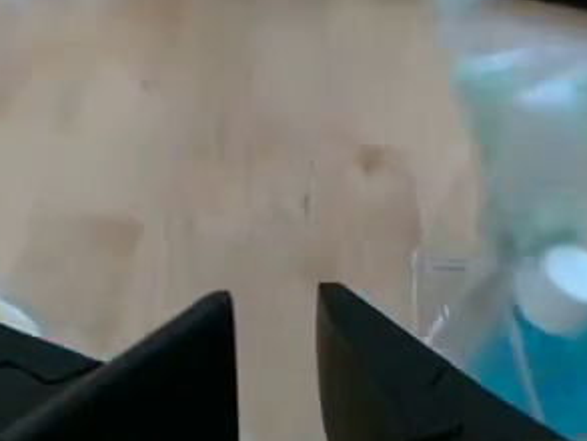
From the surface at (x=401, y=119) to the surface at (x=89, y=233) it is 0.20 metres.
The depth of the surface at (x=467, y=427) is 0.06 metres.
From the viewpoint of this photo, the surface at (x=547, y=331) is 0.21 metres away.
